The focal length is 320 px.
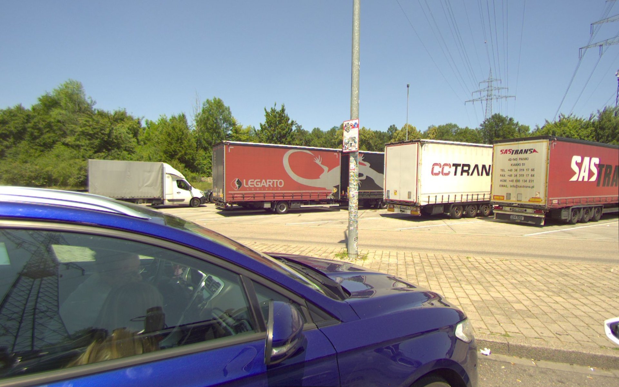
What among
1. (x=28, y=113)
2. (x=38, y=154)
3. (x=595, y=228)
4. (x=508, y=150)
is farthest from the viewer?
(x=28, y=113)

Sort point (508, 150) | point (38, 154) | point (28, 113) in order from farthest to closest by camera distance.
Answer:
point (28, 113)
point (38, 154)
point (508, 150)

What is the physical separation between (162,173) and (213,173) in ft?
19.2

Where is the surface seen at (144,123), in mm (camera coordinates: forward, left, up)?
(46601, 24608, 10219)

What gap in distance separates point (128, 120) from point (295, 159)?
3542 centimetres

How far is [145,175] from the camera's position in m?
21.7

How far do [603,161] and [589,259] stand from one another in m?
14.4

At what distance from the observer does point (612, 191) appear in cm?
1826

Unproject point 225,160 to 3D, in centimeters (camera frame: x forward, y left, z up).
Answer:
(1731, 471, 188)

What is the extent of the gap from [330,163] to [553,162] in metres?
11.7

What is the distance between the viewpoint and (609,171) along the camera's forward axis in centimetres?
1783

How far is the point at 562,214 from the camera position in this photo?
1543cm

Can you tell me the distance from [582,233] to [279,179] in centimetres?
1430

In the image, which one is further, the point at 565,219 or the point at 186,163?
the point at 186,163

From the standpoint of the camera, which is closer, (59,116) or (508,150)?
(508,150)

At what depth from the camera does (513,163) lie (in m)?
15.4

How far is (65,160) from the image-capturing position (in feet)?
94.6

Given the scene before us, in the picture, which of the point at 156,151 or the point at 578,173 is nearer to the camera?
the point at 578,173

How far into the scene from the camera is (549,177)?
14.6 m

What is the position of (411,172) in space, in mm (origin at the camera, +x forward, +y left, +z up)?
(16075, -5069, 1132)

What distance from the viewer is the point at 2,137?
1471 inches

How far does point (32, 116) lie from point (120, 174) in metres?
30.9

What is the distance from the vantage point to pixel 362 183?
72.9 feet
